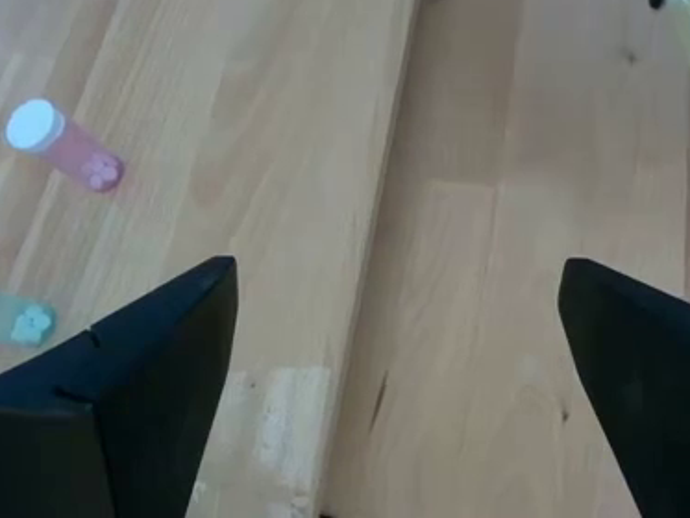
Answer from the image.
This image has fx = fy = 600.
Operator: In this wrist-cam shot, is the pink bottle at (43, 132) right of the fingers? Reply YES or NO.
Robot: NO
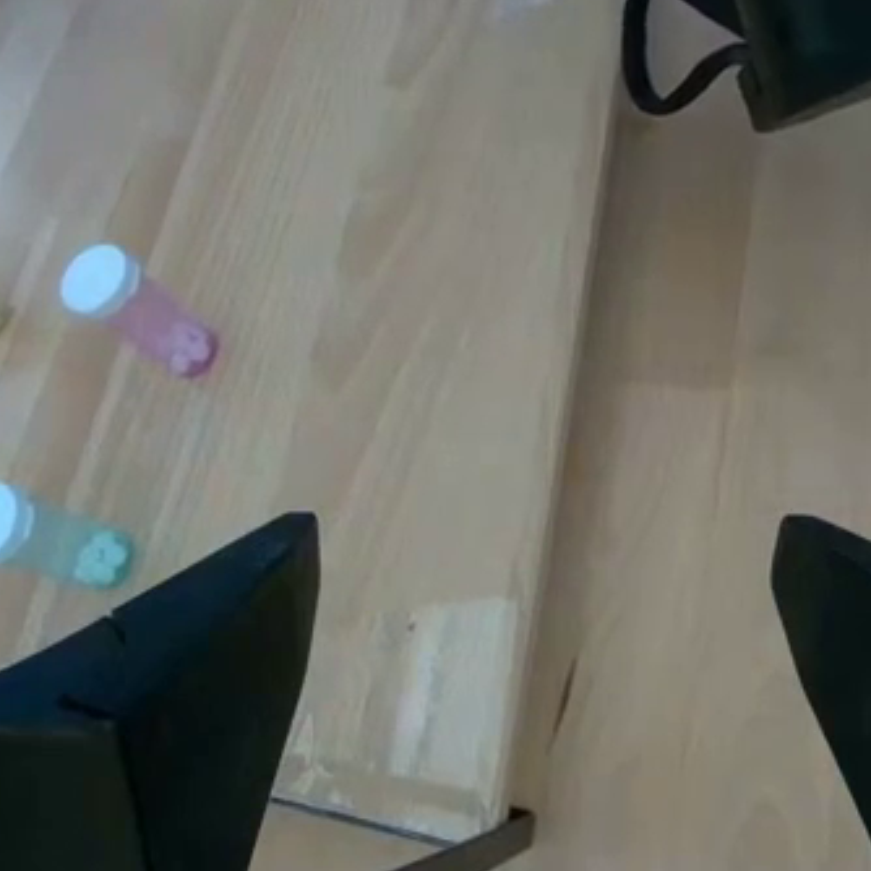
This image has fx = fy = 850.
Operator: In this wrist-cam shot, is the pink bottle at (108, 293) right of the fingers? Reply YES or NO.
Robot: NO
